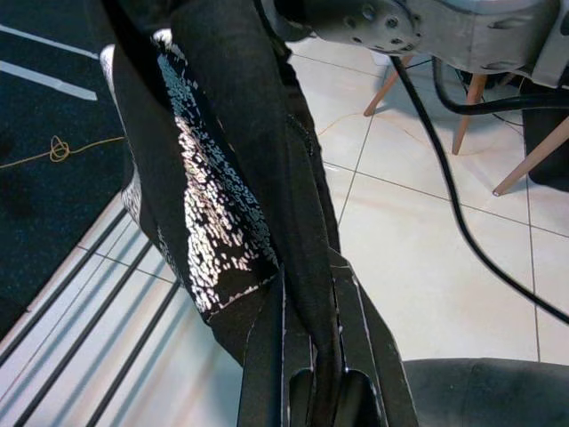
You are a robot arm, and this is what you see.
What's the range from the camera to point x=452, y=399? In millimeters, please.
Approximately 305 millimeters.

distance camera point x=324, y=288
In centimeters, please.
7.4 centimeters.

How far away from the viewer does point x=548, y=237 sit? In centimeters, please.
About 107.9 centimeters.

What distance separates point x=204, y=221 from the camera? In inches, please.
5.3 inches from the camera.

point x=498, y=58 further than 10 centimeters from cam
yes

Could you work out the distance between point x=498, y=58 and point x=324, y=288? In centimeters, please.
The distance is about 16.5 centimeters.

